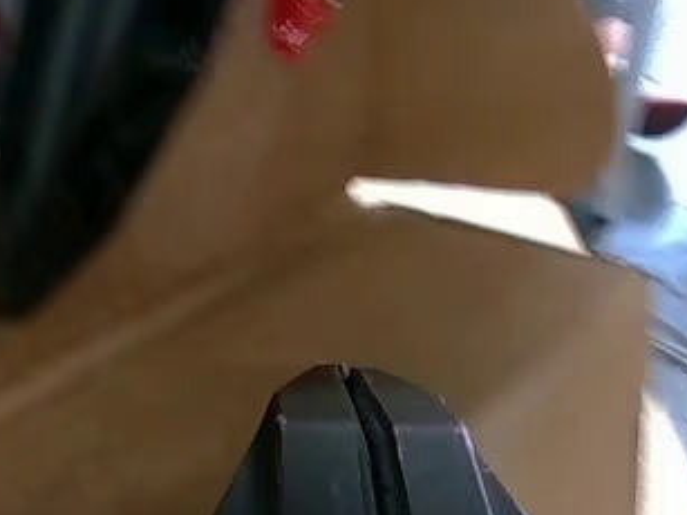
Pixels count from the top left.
the spot at pixel (168, 50) or the spot at pixel (341, 439) nearer camera: the spot at pixel (341, 439)
far object the spot at pixel (262, 278) vs the spot at pixel (66, 395): the spot at pixel (262, 278)
the spot at pixel (21, 272) z distance from camera: 129 millimeters
the spot at pixel (262, 278) to the spot at pixel (160, 59) straight line: 60 millimeters
spatial distance the spot at pixel (21, 272) to the spot at pixel (318, 204): 72 millimeters
camera depth of the spot at pixel (318, 204): 186 millimeters
the spot at pixel (160, 59) depth value: 118 millimeters
